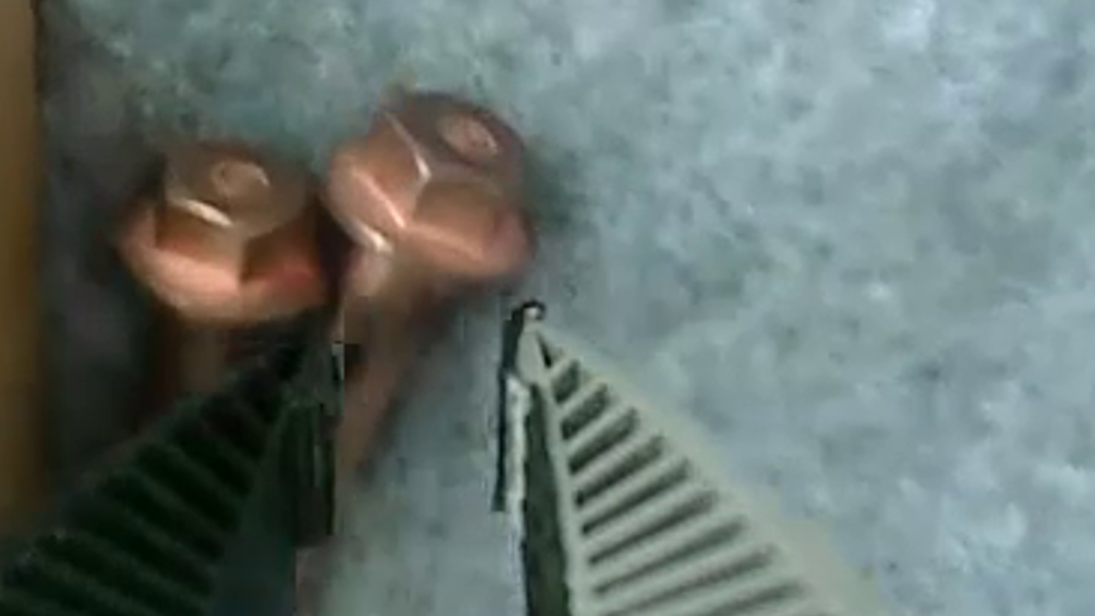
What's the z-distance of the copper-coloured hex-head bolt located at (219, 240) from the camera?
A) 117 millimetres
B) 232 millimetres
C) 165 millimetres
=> A)
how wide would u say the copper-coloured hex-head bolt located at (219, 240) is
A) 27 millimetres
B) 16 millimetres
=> B)
